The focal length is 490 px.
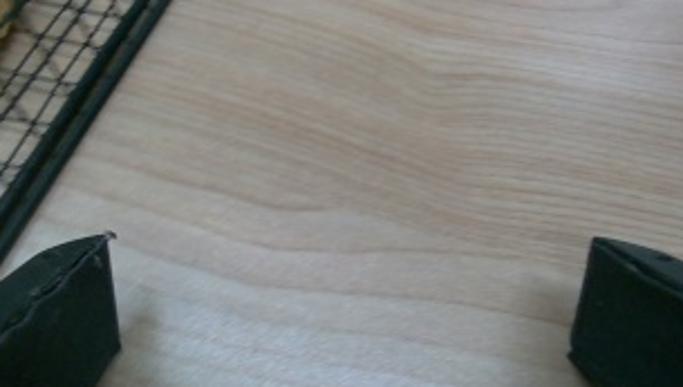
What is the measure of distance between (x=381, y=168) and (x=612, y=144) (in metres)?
0.058

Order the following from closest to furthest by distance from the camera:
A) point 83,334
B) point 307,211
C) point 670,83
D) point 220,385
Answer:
point 83,334
point 220,385
point 307,211
point 670,83

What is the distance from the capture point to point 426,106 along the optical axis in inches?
5.04

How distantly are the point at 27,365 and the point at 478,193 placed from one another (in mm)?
94

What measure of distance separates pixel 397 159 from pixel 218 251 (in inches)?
1.87

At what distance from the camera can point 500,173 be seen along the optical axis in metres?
0.119

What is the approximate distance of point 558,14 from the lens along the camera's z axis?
0.149m

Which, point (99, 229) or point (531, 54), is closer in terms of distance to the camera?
point (99, 229)

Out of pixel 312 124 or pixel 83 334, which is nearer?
pixel 83 334

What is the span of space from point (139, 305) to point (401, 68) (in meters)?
0.089

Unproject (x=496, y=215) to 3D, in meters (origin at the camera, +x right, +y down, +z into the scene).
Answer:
(0.034, 0.005, 0.113)

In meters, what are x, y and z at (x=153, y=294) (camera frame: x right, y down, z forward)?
(-0.039, 0.021, 0.097)

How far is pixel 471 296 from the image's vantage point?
10.2 cm

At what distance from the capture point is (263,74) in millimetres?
130

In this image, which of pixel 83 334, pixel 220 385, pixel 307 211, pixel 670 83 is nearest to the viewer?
pixel 83 334

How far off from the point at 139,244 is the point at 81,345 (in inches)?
1.47

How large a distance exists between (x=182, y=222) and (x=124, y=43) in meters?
0.058

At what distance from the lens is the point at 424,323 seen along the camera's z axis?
0.099 meters

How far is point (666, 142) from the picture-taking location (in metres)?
0.127

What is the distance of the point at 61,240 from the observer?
10.2cm

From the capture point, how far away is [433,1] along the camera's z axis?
0.149 m

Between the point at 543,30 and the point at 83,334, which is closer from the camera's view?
the point at 83,334

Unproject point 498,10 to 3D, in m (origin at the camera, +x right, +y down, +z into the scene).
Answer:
(0.045, -0.053, 0.149)
